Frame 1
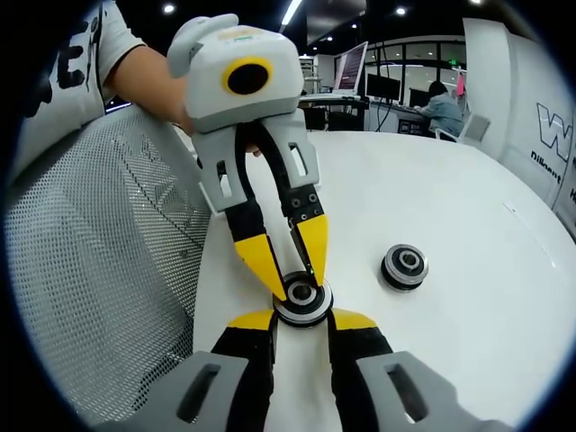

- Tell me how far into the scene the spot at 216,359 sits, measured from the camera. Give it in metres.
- 0.053 m.
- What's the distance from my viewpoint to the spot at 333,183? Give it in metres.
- 0.275 m.
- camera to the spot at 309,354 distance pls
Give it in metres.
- 0.105 m.
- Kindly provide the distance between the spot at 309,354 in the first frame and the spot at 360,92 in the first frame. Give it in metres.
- 0.787 m.
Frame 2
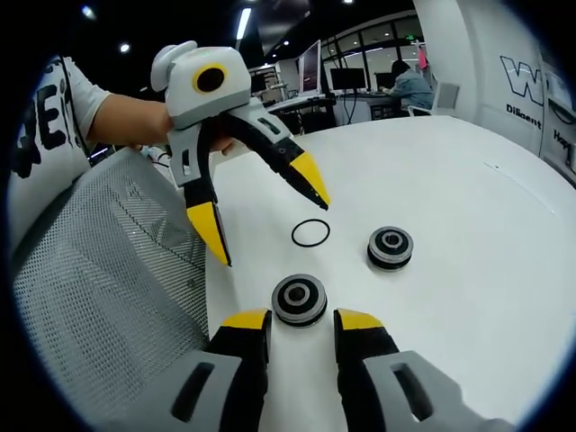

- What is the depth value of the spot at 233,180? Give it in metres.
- 0.388 m.
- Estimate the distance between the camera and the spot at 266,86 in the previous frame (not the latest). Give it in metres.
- 0.082 m.
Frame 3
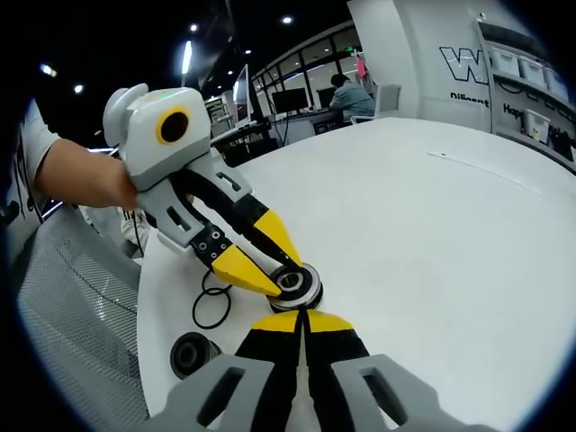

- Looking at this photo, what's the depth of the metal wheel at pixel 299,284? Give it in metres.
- 0.128 m.
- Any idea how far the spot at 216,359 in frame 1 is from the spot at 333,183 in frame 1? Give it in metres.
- 0.261 m.
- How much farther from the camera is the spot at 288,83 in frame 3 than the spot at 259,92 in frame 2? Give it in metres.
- 0.583 m.
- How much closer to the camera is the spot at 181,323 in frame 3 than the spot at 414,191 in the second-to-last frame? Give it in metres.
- 0.093 m.
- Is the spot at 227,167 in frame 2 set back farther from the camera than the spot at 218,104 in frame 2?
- Yes.
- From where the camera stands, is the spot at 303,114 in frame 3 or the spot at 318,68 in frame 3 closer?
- The spot at 303,114 in frame 3.
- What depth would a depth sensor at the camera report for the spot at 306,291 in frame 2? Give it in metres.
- 0.133 m.
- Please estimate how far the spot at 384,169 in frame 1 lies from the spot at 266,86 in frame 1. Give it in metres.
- 0.296 m.
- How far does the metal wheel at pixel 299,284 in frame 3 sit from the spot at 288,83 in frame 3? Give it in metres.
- 4.620 m.
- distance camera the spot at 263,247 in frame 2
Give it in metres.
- 0.210 m.
